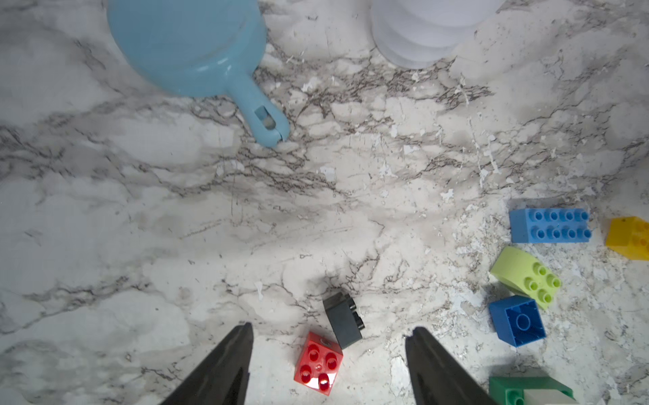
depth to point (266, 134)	218 mm.
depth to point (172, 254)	209 mm.
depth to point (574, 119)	264 mm.
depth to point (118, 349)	196 mm.
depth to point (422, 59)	233 mm.
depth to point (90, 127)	217 mm.
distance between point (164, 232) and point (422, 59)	298 mm.
